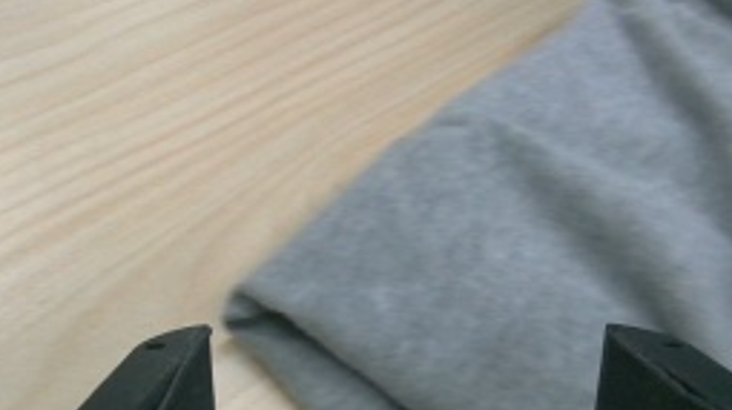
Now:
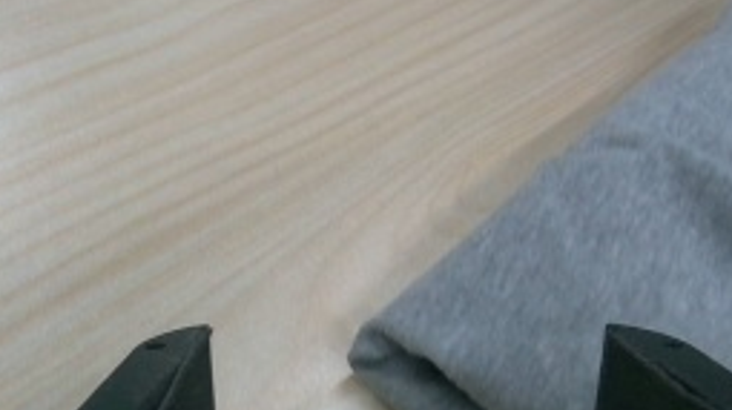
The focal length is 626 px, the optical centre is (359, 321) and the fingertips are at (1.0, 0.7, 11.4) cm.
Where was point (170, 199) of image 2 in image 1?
[71, 195]
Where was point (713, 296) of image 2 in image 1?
[529, 247]
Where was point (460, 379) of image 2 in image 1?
[309, 328]
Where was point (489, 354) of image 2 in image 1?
[333, 304]
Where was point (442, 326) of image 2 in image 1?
[293, 283]
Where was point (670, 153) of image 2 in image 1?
[493, 128]
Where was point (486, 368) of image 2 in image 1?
[331, 316]
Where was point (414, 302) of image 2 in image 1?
[272, 265]
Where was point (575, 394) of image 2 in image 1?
[403, 333]
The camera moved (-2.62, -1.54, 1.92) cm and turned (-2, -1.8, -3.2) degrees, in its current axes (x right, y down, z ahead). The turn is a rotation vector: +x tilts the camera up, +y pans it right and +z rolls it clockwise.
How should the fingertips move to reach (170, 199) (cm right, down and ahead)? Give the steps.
In image 1: (71, 195)
Lens distortion: small
With the camera's turn undone = (71, 195) rotated by (2, 1.8, 3.2) degrees = (100, 159)
Shift in x = 100 - 170 = -70 px
Pixels from centre = 100 - 359 = -259 px
Depth = (focal length * move right - pixels from centre * move ahead) / shift = (626 * (-2.62) - (-259) * 1.92) / (-70) = (-1640.12 - (-497.28)) / (-70) = -1142.84 / (-70) = 16.3 cm
Right of the camera = (x - centre x) * depth / focal length = (170 - 359) * 16.3 / 626 = -4.9 cm
Down from the camera = (y - centre y) * depth / focal length = (199 - 321) * 16.3 / 626 = -3.2 cm
From the fingertips = (right, down, depth) - fingertips = (-4.9, -3.2, 16.3) - (1.0, 0.7, 11.4) = (-5.9, -3.9, 4.9) cm
Between the fingers? no
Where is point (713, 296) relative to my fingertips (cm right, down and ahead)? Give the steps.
In image 1: (529, 247)
Lens distortion: small
With the camera's turn undone = (529, 247) rotated by (2, 1.8, 3.2) degrees = (556, 234)
Shift in x = 556 - 713 = -157 px
Pixels from centre = 556 - 359 = 197 px
Depth = (focal length * move right - pixels from centre * move ahead) / shift = (626 * (-2.62) - 197 * 1.92) / (-157) = (-1640.12 - 378.24) / (-157) = -2018.36 / (-157) = 12.9 cm
Right of the camera = (x - centre x) * depth / focal length = (713 - 359) * 12.9 / 626 = 7.3 cm
Down from the camera = (y - centre y) * depth / focal length = (296 - 321) * 12.9 / 626 = -0.5 cm
From the fingertips = (right, down, depth) - fingertips = (7.3, -0.5, 12.9) - (1.0, 0.7, 11.4) = (6.3, -1.2, 1.5) cm
Between the fingers? no
